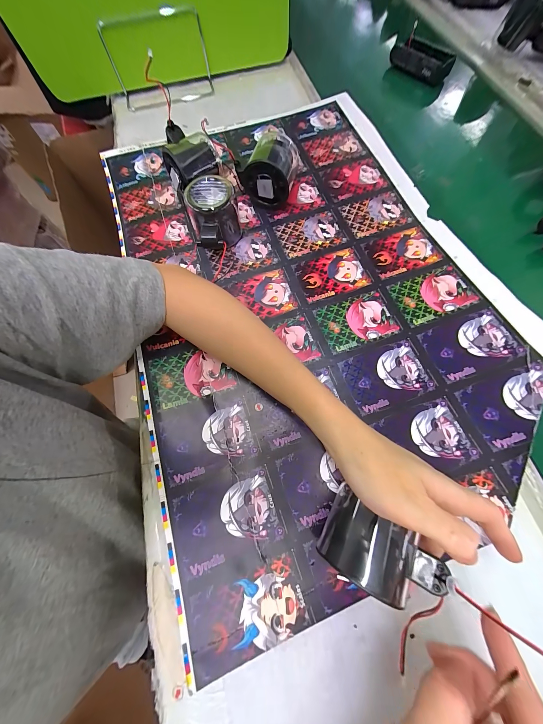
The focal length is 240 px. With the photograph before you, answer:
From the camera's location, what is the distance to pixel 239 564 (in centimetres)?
18.9

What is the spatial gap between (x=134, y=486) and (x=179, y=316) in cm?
17.8

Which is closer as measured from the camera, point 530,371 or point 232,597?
point 232,597

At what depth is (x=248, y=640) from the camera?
0.171 metres

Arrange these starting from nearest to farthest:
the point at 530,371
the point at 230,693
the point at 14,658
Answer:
the point at 14,658 → the point at 230,693 → the point at 530,371

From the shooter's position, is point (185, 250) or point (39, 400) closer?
point (39, 400)

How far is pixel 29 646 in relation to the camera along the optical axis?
145mm

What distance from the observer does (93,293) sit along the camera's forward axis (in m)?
0.181

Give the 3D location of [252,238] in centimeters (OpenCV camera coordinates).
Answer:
(-2.5, -15.7, 31.1)

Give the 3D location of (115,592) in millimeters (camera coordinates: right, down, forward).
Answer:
(-138, 203, 214)

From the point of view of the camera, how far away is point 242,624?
0.571 ft

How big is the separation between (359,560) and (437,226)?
0.364 meters

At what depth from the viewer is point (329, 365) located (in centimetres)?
25.0

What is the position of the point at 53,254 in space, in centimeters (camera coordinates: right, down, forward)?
(-16.0, -7.9, 17.8)

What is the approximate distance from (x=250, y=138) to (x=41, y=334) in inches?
15.57

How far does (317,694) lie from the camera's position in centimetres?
16.8

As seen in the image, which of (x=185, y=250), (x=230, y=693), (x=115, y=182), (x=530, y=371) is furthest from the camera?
(x=115, y=182)

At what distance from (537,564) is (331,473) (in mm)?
165

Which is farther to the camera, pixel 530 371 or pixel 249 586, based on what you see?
pixel 530 371

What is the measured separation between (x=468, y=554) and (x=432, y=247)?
0.999 feet

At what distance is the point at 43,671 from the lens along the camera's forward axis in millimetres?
150

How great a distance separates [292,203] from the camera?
32.2 centimetres

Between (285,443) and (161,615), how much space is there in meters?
0.156
